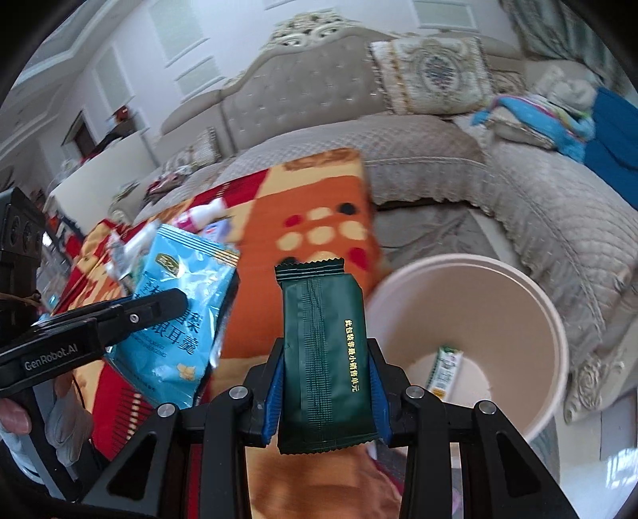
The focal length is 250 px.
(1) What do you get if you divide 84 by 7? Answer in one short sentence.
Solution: 84 divided by 7 is 12.
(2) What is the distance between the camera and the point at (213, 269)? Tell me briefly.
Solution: The depth is 15cm.
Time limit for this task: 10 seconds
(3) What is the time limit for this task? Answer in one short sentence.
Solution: The time limit is 10 seconds.
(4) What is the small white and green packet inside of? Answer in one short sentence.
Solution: It is inside the round, light-coloured bin.
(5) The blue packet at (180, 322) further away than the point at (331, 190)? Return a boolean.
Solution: false
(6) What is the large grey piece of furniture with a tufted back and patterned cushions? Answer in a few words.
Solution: a grey sofa
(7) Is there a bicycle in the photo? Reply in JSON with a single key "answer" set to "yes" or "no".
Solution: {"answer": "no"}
